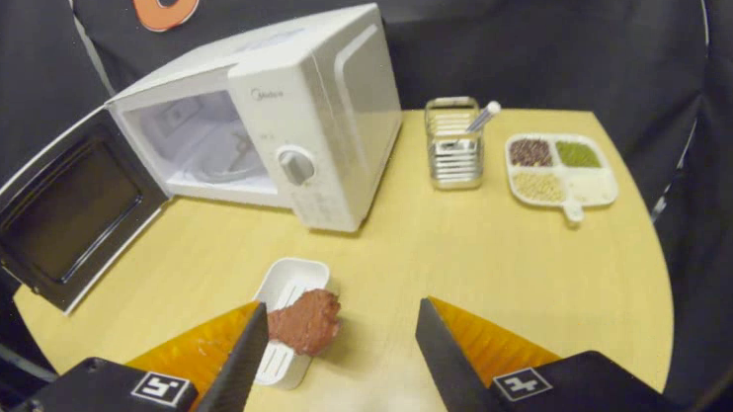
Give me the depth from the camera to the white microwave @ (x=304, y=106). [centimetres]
25.8 centimetres

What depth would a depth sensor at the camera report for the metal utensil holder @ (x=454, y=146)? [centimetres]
44.7 centimetres

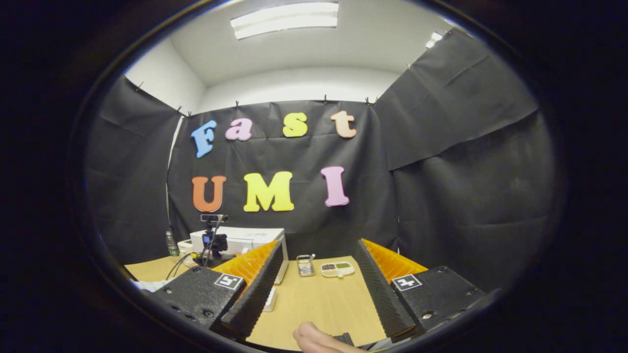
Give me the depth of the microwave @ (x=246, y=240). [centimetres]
56.0 centimetres

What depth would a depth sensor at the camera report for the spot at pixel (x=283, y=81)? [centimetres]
142.5 centimetres

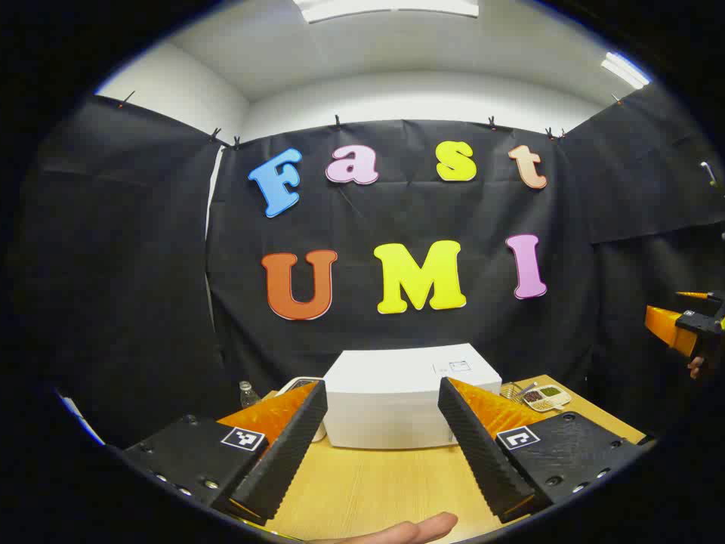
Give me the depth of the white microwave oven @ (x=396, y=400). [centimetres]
41.6 centimetres

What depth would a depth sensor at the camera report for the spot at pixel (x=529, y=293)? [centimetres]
77.7 centimetres

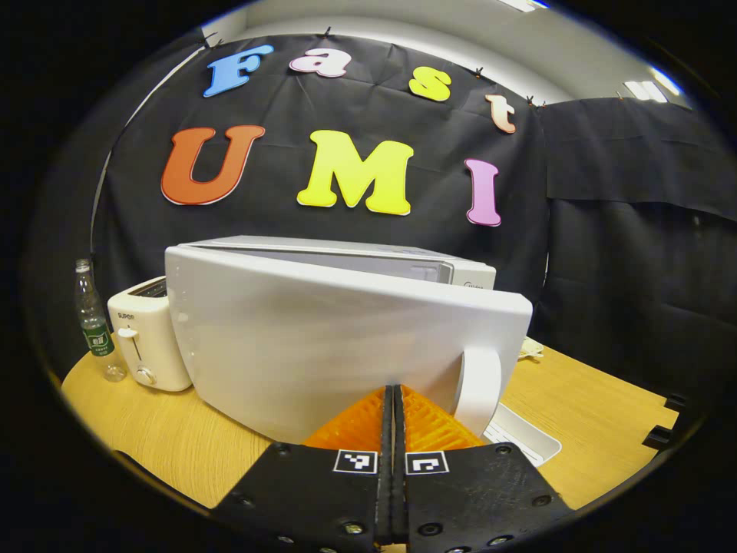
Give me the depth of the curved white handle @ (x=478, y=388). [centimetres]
10.9 centimetres

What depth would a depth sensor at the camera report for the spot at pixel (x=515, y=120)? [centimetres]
78.6 centimetres

